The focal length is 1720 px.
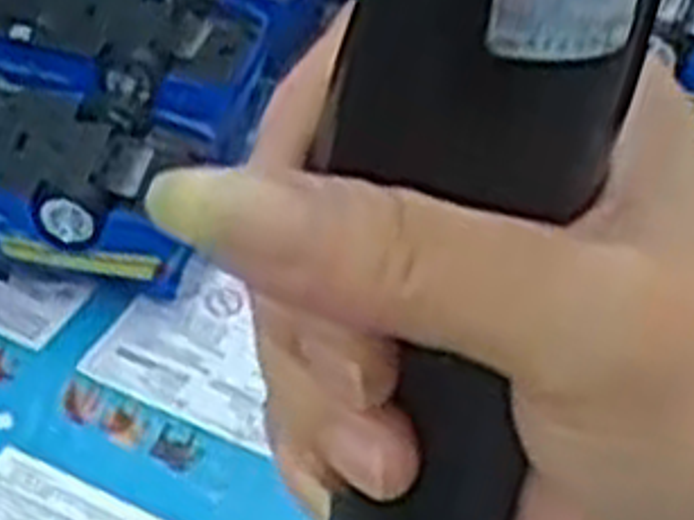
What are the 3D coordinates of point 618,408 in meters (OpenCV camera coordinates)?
(0.038, 0.021, 0.252)

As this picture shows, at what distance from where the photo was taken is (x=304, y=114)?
27.5 cm

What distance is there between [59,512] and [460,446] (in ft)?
0.541

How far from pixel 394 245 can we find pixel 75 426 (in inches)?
9.08

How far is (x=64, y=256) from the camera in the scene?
1.565 ft

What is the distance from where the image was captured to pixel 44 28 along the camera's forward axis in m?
0.524

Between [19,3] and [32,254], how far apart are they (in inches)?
3.86

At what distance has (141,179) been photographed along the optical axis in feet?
1.562

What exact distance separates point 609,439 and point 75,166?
10.04 inches

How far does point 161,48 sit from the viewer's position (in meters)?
0.519

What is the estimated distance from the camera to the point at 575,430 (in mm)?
257

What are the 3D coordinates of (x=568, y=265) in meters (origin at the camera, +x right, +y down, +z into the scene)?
(0.031, 0.001, 0.252)

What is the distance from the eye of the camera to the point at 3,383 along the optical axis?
1.540 ft

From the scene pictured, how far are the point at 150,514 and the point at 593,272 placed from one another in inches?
8.41

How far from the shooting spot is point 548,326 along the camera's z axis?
24.8 cm

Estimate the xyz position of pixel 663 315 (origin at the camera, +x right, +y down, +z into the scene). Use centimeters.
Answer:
(4.5, 0.8, 25.5)

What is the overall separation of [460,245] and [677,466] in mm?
47

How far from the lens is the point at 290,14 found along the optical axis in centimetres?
55.5
